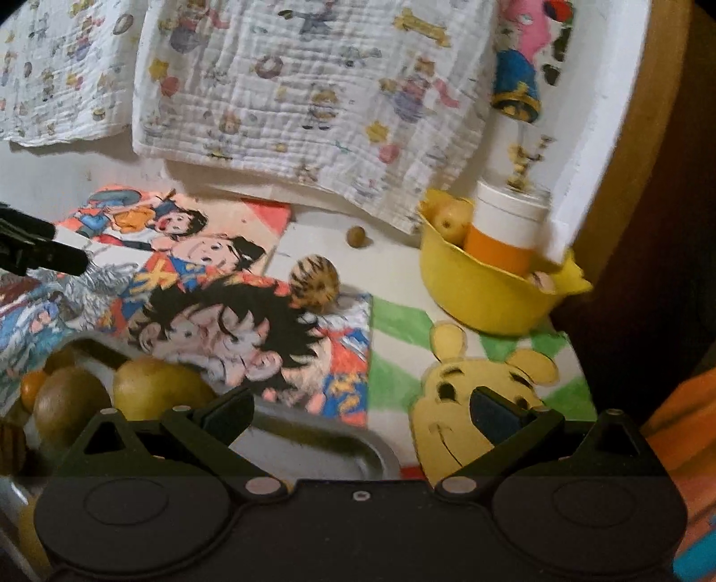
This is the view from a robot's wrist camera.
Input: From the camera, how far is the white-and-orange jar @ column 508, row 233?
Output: 30.6 cm.
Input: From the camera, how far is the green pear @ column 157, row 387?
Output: 17.2 cm.
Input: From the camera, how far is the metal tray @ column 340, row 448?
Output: 21.3 cm.
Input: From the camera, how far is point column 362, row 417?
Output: 24.1 cm.
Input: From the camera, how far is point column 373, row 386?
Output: 27.0 cm.
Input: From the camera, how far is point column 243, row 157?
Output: 39.5 cm.
